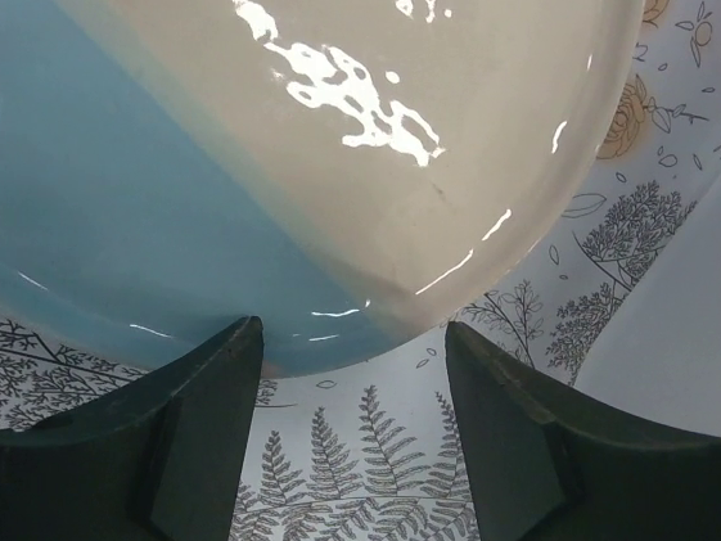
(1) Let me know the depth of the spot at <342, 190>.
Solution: ~15.2 cm
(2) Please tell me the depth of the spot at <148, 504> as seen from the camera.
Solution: ~7.2 cm
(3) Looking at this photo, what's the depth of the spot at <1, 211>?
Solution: ~12.4 cm
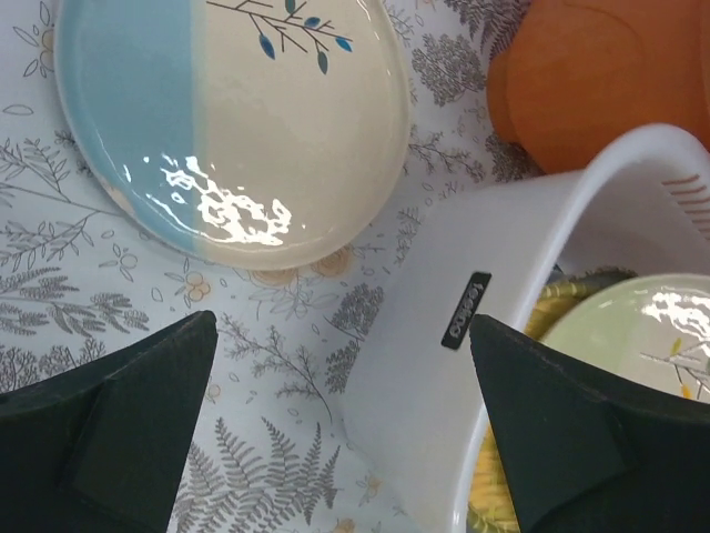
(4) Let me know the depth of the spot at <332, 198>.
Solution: ~28.6 cm
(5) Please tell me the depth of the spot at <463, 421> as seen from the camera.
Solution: ~19.3 cm
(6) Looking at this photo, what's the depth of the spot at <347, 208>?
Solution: ~29.1 cm
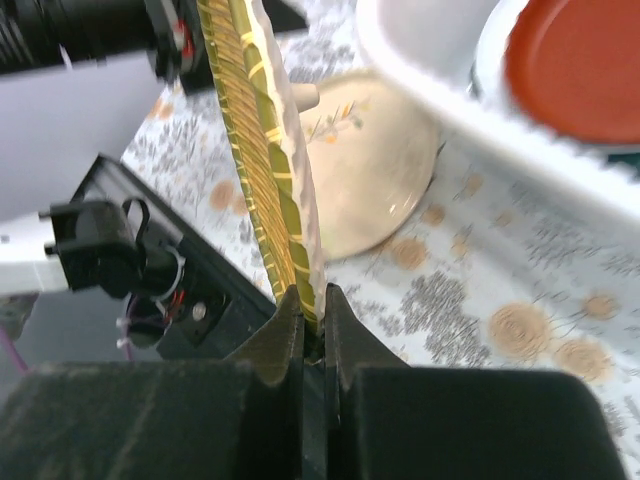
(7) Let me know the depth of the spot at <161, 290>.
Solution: ~45.4 cm
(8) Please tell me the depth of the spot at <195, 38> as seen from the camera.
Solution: ~24.3 cm
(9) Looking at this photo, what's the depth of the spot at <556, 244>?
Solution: ~29.1 cm
